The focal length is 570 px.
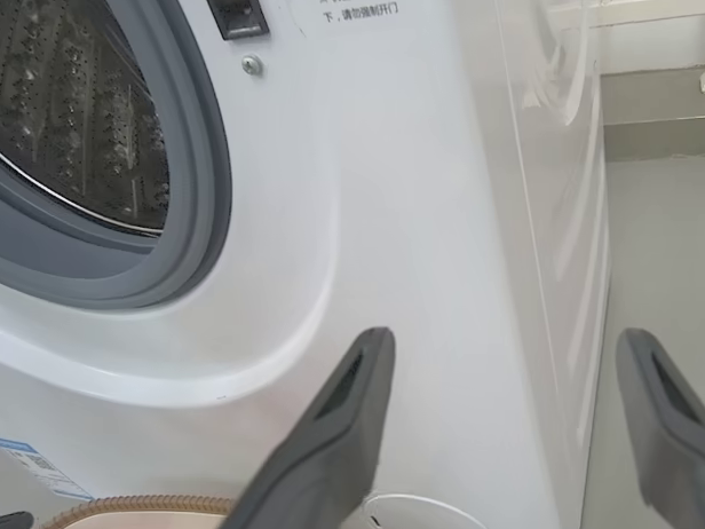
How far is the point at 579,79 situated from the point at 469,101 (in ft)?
0.862

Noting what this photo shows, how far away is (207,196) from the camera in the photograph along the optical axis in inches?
11.97

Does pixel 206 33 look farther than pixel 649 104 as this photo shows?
No

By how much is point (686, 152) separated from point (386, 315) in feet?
2.556

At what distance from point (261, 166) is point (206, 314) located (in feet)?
0.446

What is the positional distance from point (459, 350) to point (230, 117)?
5.98 inches

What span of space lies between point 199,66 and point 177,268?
135mm

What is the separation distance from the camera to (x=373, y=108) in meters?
0.210

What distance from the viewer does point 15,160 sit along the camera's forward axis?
0.492 m

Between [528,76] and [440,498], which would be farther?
[440,498]

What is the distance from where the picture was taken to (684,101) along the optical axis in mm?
818

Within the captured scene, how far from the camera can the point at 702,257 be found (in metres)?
0.652

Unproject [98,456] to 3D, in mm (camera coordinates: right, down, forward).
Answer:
(-218, 168, 555)

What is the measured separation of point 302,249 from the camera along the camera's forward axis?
30.0 centimetres

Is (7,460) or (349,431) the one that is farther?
(7,460)

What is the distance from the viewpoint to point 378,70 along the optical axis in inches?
7.85

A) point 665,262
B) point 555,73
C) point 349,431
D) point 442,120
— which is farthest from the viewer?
point 665,262

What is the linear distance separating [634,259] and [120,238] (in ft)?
1.938

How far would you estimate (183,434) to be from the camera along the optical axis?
1.487ft

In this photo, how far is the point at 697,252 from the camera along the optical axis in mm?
663

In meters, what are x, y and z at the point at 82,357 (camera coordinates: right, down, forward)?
(-0.198, 0.070, 0.476)

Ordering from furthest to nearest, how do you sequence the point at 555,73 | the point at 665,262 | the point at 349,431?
the point at 665,262, the point at 555,73, the point at 349,431

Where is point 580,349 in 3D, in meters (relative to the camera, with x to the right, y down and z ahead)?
(0.178, 0.068, 0.420)
